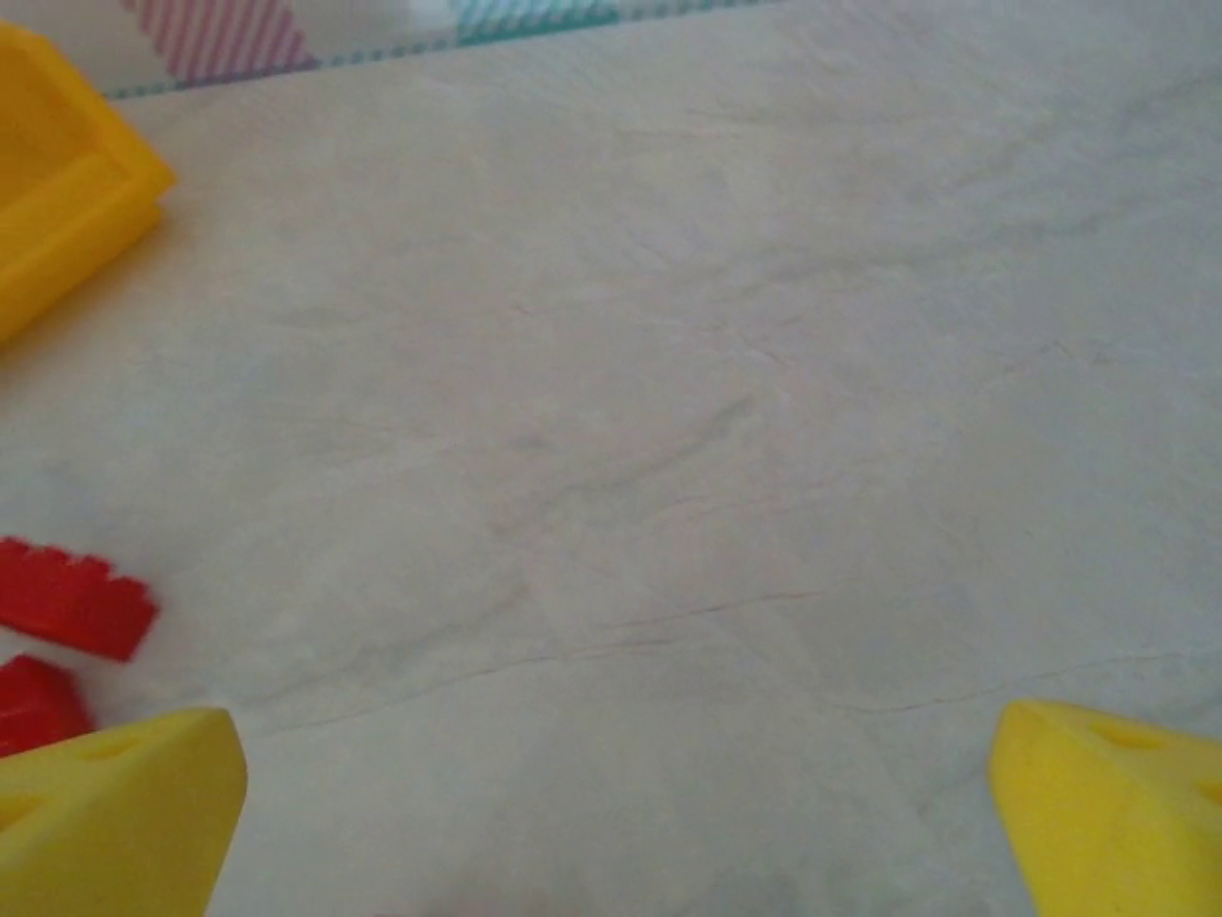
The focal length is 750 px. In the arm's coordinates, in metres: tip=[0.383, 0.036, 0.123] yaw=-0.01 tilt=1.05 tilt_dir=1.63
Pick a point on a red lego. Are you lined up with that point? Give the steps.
Red lego: pixel (62, 597)
Going straight down, the gripper lands at: (670, 851)
Offset right in the image: about -0.168 m
Offset up in the image: about 0.063 m
Image right, in the arm's axes = (cos(yaw), sin(yaw)) = (cos(-0.01), sin(-0.01)) = (1.000, -0.010)
Image up, in the arm's axes = (-sin(yaw), cos(yaw)) = (0.010, 1.000)
Move = offset right * image right + offset up * image up = -0.168 * (1.000, -0.010) + 0.063 * (0.010, 1.000) = (-0.167, 0.065) m
Target = tip + move = (0.383, 0.036) + (-0.167, 0.065) = (0.216, 0.101) m
Length of the move = sqrt((-0.167)^2 + 0.065^2) = 0.179 m
Lined up (within 0.02 m)? 0.179 >= 0.02, so no
